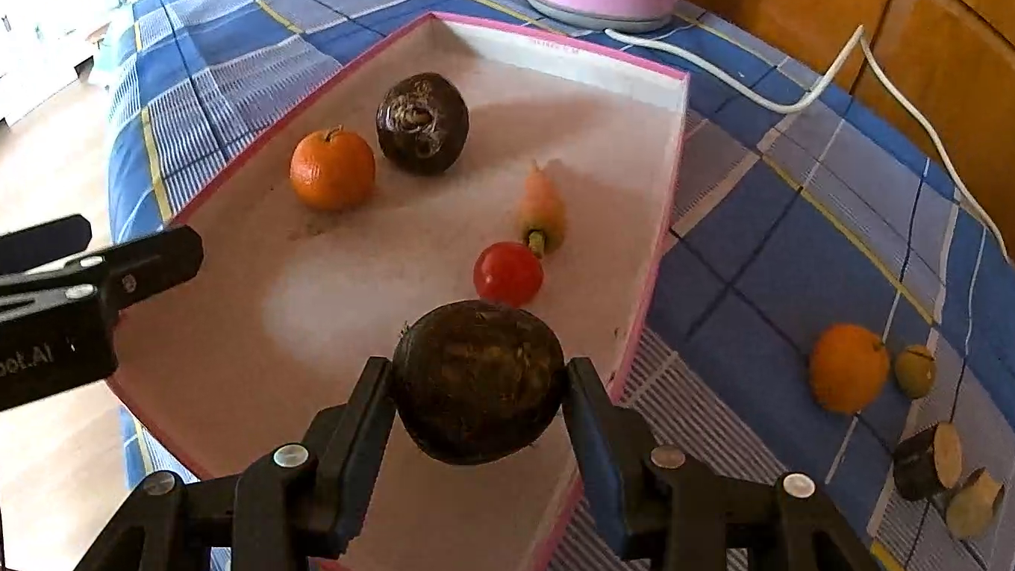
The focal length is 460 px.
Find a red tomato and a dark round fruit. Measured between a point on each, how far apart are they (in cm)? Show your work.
Red tomato: at (507, 275), depth ≈ 16.5 cm
Dark round fruit: at (478, 369), depth ≈ 10.3 cm
Difference in the image plane ≈ 2.1 cm
Depth difference = 16.5 − 10.3 = 6.2 cm
Total distance = √(difference in the image plane² + depth difference²) = √(2.1² + 6.2²) = 6.5 cm
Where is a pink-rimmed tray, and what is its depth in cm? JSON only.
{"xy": [228, 363], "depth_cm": 16.1}
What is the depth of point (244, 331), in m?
0.170
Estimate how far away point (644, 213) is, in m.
0.211
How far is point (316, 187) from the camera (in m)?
0.190
